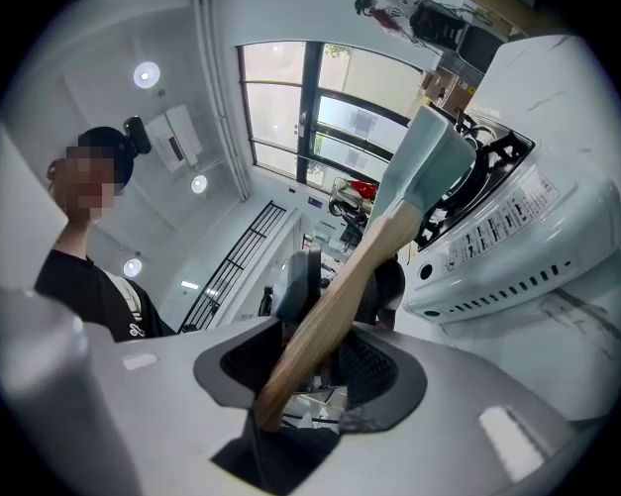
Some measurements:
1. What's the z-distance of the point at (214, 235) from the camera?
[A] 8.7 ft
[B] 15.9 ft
[B]
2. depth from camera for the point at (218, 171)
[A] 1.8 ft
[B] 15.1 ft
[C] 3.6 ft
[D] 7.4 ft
[B]
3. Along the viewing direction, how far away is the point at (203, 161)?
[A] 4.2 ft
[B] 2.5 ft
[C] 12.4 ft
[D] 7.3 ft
[C]
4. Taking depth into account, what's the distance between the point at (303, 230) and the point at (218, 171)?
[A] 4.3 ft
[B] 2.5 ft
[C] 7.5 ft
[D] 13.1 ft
[D]
